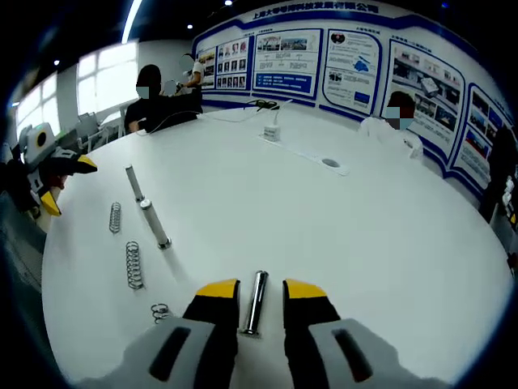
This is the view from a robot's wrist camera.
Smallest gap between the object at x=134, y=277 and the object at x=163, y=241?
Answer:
About 24 millimeters
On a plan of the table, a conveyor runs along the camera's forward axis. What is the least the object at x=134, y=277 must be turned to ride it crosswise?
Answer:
About 62 deg
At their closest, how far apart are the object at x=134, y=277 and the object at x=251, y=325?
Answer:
About 98 millimeters
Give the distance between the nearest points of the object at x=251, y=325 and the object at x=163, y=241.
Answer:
About 95 millimeters
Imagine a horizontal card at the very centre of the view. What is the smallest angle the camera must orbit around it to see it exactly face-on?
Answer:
About 53 deg
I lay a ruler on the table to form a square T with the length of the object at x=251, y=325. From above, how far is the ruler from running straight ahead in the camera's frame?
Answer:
About 81 deg
